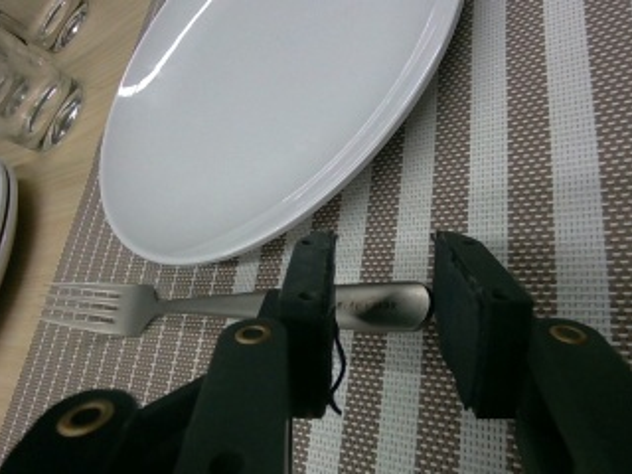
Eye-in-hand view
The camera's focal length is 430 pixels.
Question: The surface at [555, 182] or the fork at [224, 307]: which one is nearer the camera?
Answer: The surface at [555, 182] is closer to the camera.

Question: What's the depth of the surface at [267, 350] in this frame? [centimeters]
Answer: I'd estimate 6.5 cm.

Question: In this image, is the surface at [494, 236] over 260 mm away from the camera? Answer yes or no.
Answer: no

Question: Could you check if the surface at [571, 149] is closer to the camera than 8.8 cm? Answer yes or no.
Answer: no

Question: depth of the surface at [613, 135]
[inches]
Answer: Looks like 4.2 in.

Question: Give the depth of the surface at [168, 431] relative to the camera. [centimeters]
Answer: 6.3 cm or so.

